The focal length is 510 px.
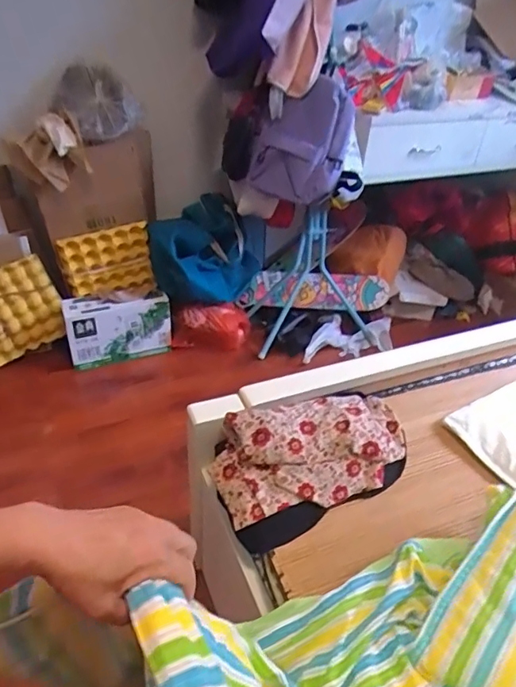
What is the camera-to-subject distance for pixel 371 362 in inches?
39.51

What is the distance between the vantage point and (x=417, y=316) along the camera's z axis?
203.5 centimetres

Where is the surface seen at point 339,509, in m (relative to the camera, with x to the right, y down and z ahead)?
(0.130, 0.266, 0.824)

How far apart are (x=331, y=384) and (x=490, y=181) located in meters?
1.358

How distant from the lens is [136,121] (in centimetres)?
155.7

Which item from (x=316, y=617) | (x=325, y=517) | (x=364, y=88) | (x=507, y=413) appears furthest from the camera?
(x=364, y=88)

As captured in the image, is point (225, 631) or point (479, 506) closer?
point (225, 631)

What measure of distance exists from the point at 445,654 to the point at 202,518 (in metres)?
0.551

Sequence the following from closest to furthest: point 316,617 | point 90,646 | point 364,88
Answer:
1. point 90,646
2. point 316,617
3. point 364,88

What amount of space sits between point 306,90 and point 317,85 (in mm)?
43

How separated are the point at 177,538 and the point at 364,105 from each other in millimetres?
1496

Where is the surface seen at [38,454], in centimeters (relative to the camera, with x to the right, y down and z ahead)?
(-66.4, 33.5, 155.7)

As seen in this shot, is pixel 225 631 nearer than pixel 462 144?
Yes

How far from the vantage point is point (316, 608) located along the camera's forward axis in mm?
661

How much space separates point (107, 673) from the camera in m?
0.491

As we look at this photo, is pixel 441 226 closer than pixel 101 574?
No

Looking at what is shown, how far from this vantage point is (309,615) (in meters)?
0.657

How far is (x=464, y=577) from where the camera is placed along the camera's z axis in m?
0.659

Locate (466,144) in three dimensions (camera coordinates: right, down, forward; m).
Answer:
(0.652, -0.622, 1.610)

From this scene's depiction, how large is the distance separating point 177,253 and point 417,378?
889mm

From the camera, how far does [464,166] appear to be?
167.1cm

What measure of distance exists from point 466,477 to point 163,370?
112.0 centimetres

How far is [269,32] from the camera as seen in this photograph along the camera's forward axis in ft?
4.379
